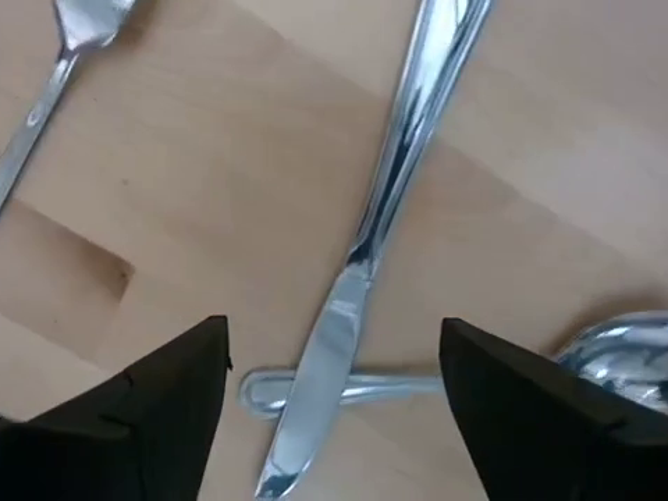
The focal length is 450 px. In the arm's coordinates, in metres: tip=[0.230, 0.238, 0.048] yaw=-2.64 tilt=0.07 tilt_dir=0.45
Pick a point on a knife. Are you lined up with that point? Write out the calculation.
Knife: at (383, 210)
Going straight down, the gripper lands at: (333, 256)
Error right in the picture ~ 0.017 m
Error up in the picture ~ 0.016 m
Picture right, in the arm's axes = (cos(yaw), sin(yaw)) = (cos(-2.64), sin(-2.64)) = (-0.877, -0.481)
Picture up, in the arm's axes = (-sin(yaw), cos(yaw)) = (0.481, -0.877)
Move = error right * picture right + error up * picture up = 0.017 * (-0.877, -0.481) + 0.016 * (0.481, -0.877) = (-0.007, -0.022) m
Goal = tip + move = (0.230, 0.238) + (-0.007, -0.022) = (0.223, 0.216) m
Length of the move = sqrt((-0.007)**2 + (-0.022)**2) = 0.023 m
Lined up (within 0.02 m)? 0.023 >= 0.02, so no
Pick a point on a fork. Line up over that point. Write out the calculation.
Fork: at (6, 166)
Going straight down, the gripper lands at: (333, 256)
Error right in the picture ~ -0.111 m
Error up in the picture ~ 0.030 m
Picture right, in the arm's axes = (cos(yaw), sin(yaw)) = (cos(-2.64), sin(-2.64)) = (-0.877, -0.481)
Picture up, in the arm's axes = (-sin(yaw), cos(yaw)) = (0.481, -0.877)
Move = error right * picture right + error up * picture up = -0.111 * (-0.877, -0.481) + 0.030 * (0.481, -0.877) = (0.112, 0.027) m
Goal = tip + move = (0.230, 0.238) + (0.112, 0.027) = (0.342, 0.265) m
Length of the move = sqrt(0.112**2 + 0.027**2) = 0.115 m
Lined up to begin with (within 0.02 m)? 0.115 >= 0.02, so no
